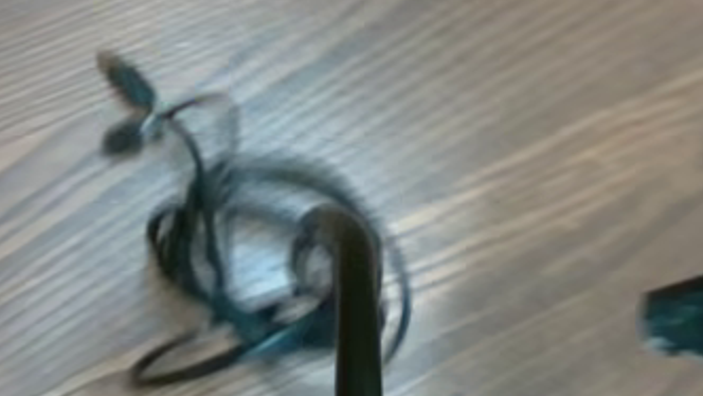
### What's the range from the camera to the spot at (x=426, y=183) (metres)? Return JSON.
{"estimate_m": 0.394}

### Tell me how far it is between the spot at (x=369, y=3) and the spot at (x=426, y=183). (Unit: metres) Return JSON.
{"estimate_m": 0.110}

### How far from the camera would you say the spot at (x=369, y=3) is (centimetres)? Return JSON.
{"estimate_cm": 40.7}

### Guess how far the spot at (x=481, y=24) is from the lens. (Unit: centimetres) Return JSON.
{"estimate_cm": 41.8}

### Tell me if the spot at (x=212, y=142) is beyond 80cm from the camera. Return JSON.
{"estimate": false}

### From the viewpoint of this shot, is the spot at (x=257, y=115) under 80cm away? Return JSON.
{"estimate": true}

